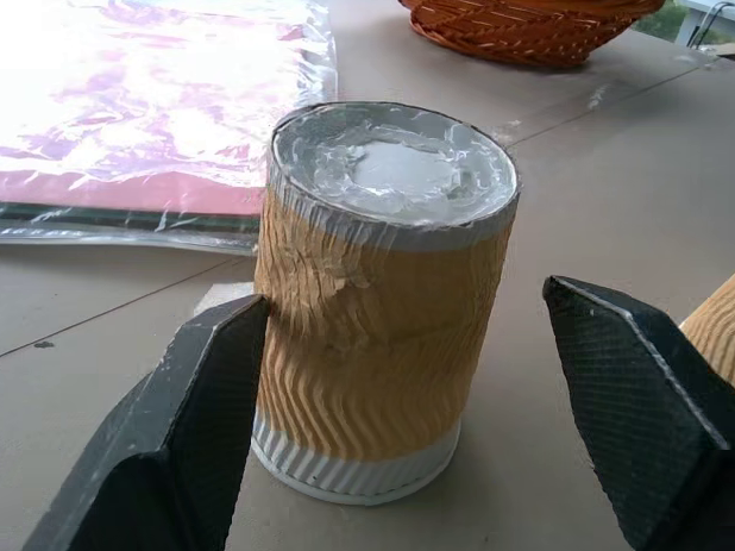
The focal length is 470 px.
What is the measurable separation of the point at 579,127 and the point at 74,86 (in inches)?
12.33

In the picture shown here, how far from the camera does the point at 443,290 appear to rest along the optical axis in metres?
0.09

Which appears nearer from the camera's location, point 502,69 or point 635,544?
point 635,544

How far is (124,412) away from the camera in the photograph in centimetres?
6.1

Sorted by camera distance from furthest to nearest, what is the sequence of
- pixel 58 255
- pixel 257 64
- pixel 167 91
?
pixel 257 64 → pixel 167 91 → pixel 58 255

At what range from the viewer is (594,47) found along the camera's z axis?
1.401ft

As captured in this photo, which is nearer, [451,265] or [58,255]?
[451,265]

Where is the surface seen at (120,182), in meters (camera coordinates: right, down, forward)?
(-0.090, -0.034, 0.170)

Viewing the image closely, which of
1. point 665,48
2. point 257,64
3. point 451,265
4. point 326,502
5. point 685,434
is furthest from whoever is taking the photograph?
point 665,48

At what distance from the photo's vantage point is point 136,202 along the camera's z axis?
0.17 metres

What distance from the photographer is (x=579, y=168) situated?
0.28m

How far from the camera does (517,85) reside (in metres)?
0.39

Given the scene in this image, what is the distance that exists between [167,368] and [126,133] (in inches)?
6.29

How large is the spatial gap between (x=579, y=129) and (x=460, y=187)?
0.943 ft

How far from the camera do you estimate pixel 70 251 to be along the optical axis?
0.531 ft

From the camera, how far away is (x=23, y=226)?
6.31 inches

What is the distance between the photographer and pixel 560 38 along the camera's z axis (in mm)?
392

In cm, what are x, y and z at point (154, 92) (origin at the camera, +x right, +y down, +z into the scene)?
(-10.6, -9.1, 23.2)

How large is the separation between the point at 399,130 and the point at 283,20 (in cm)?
31.3

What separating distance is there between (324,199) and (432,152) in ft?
0.11

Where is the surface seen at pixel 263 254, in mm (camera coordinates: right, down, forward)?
(-22, -5, 100)

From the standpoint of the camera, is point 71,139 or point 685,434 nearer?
point 685,434

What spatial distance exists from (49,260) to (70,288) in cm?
1.9
